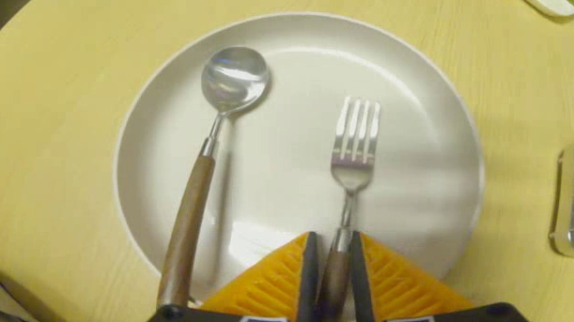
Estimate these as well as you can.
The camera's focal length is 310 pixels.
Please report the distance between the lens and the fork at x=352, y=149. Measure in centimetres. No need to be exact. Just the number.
18
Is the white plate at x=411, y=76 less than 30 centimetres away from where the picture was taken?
Yep.
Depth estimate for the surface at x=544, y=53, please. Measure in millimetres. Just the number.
213
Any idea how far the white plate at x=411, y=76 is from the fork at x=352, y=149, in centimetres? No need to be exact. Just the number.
7
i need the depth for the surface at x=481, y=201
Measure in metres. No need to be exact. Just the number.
0.14
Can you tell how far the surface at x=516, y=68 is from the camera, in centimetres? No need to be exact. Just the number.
21
